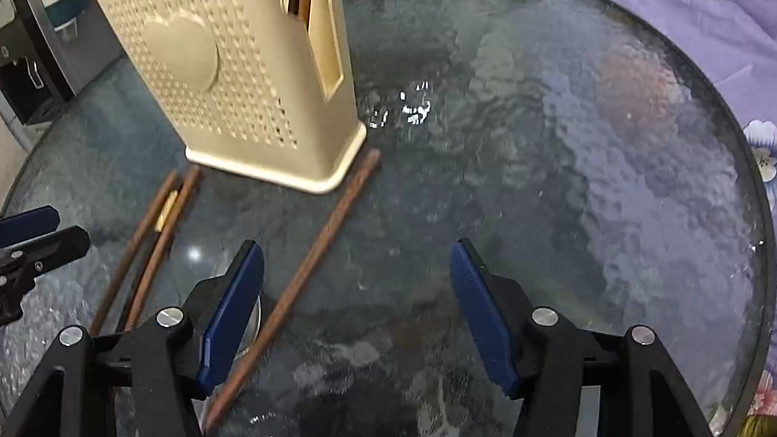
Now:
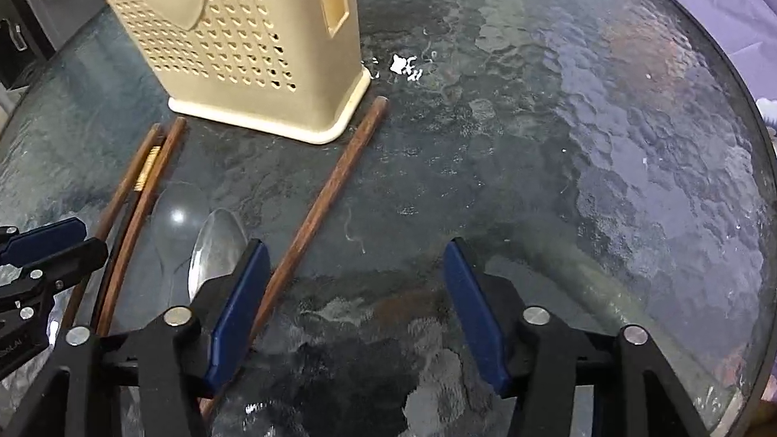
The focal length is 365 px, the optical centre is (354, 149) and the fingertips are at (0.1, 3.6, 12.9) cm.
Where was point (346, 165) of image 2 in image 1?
[343, 210]
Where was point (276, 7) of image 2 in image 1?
[278, 76]
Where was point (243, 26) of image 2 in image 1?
[251, 91]
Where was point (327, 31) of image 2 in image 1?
[323, 95]
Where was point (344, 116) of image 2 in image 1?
[342, 167]
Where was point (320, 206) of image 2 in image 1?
[319, 246]
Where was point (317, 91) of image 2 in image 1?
[316, 147]
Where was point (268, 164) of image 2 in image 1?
[274, 210]
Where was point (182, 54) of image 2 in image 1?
[198, 111]
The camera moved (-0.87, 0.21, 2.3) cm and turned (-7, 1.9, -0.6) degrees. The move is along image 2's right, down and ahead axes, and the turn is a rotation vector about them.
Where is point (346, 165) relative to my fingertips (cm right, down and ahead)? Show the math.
Same point in image 1: (343, 210)
Lens distortion: too large to triangulate
Depth by eye ≈ 17.6 cm
Right of the camera = (x - centre x) * depth / focal length = (346 - 354) * 17.6 / 365 = -0.4 cm
Down from the camera = (y - centre y) * depth / focal length = (165 - 149) * 17.6 / 365 = 0.8 cm
From the fingertips = (right, down, depth) - fingertips = (-0.4, 0.8, 17.6) - (0.1, 3.6, 12.9) = (-0.5, -2.8, 4.7) cm
Between the fingers? no
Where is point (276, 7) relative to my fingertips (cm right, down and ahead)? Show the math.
Same point in image 1: (278, 76)
Lens distortion: too large to triangulate
Depth by eye ≈ 12.9 cm
Right of the camera ≈ -3.0 cm
Down from the camera ≈ -5.4 cm
From the fingertips = (right, down, depth) - fingertips = (-3.0, -5.4, 12.9) - (0.1, 3.6, 12.9) = (-3.1, -9.0, 0.0) cm
Between the fingers? no
